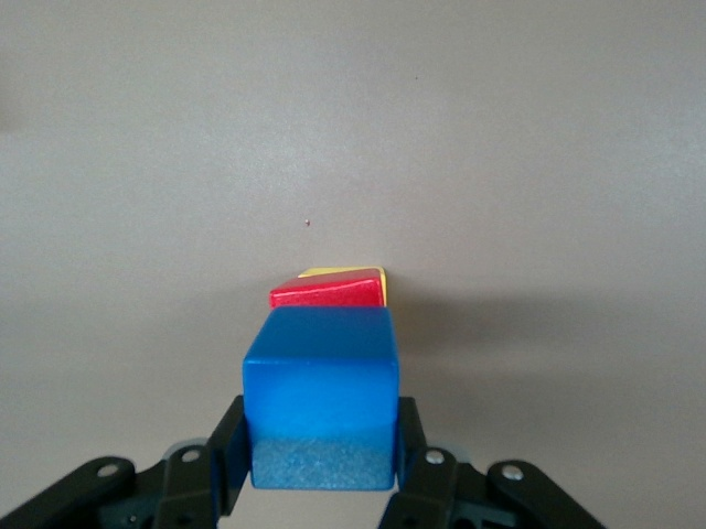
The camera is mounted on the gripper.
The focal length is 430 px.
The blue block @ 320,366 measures 4.7 centimeters across.
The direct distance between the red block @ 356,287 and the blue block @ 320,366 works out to 7.0 centimeters.
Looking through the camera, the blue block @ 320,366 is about 12.7 centimeters away.
